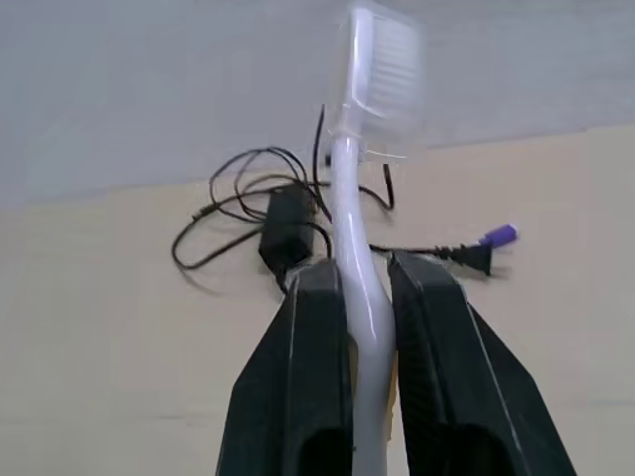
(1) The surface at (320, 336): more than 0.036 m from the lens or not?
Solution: Yes.
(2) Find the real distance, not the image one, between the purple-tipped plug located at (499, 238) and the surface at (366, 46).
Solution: 0.31 m.
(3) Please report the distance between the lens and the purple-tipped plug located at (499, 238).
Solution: 0.41 m.
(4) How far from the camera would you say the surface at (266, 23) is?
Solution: 0.53 m.
